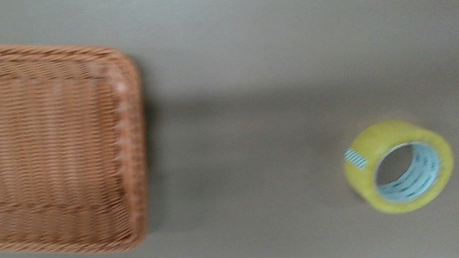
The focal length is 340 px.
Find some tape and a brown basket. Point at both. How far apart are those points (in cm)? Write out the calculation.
Tape: pixel (423, 181), depth ≈ 41.8 cm
Brown basket: pixel (23, 159), depth ≈ 43.3 cm
Offset in the image plane ≈ 50.8 cm
Depth offset = 43.3 − 41.8 = 1.5 cm
Total distance = √(offset in the image plane² + depth offset²) = √(50.8² + 1.5²) = 50.8 cm
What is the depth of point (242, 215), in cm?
46.3
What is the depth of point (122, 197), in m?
0.452
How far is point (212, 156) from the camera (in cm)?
43.1
